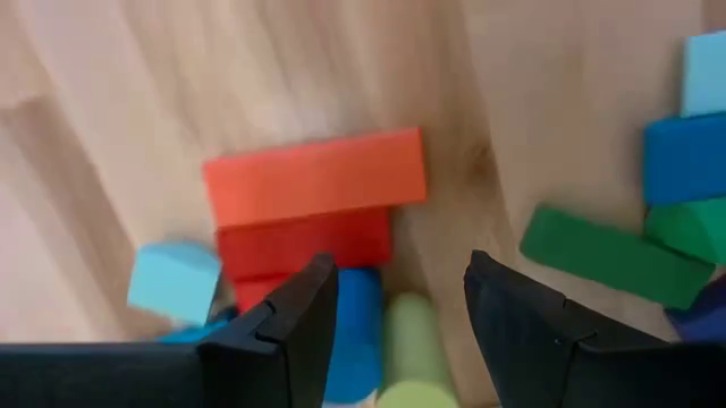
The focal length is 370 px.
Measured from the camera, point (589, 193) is 16.0 centimeters away.
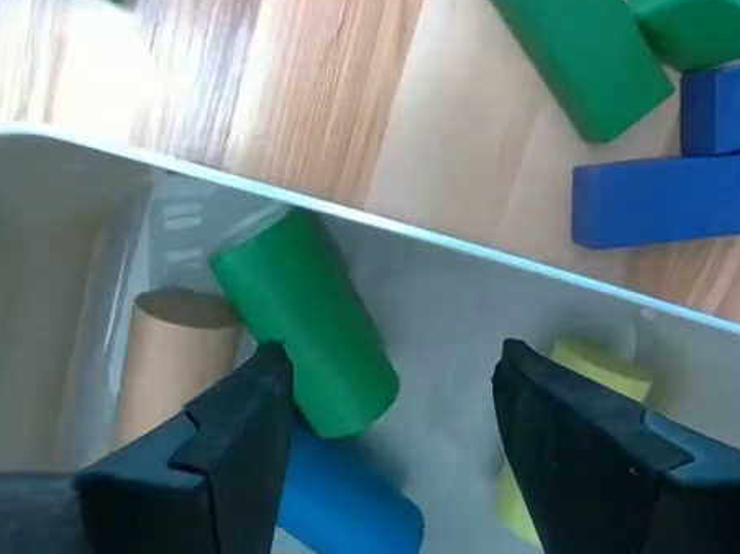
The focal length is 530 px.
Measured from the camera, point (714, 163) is 15.9 centimeters away.
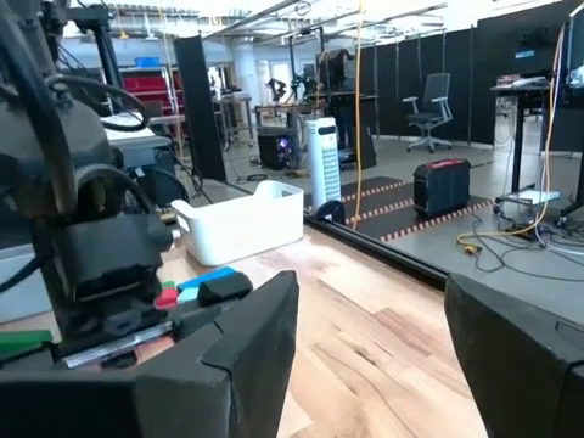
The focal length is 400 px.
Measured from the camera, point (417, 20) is 490.1 centimeters away.
